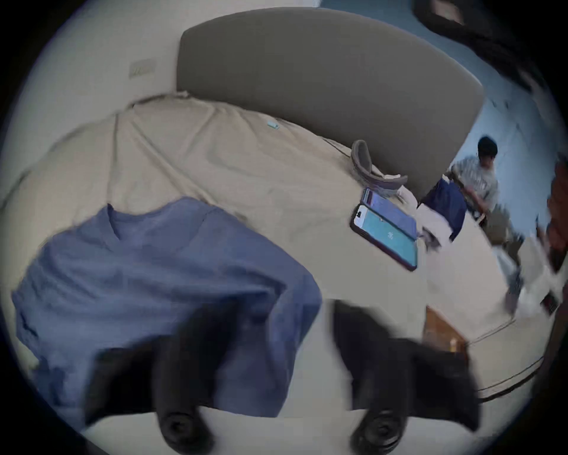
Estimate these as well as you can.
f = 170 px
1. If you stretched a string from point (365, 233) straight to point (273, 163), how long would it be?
8.8 in.
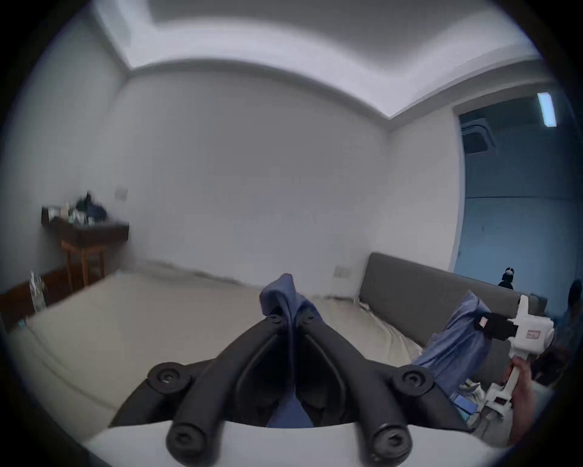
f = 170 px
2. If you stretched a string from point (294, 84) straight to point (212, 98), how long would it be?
31.6 in.
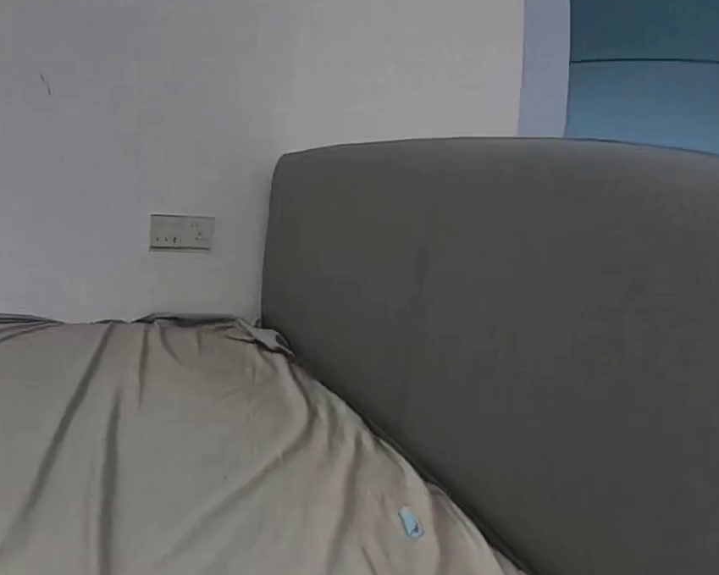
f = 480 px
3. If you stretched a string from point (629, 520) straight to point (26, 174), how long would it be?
54.4 in.
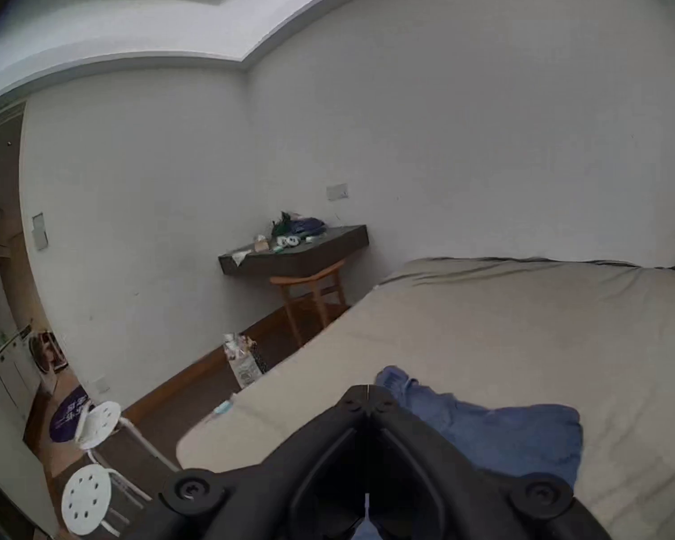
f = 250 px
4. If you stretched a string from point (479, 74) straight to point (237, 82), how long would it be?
75.6 in.
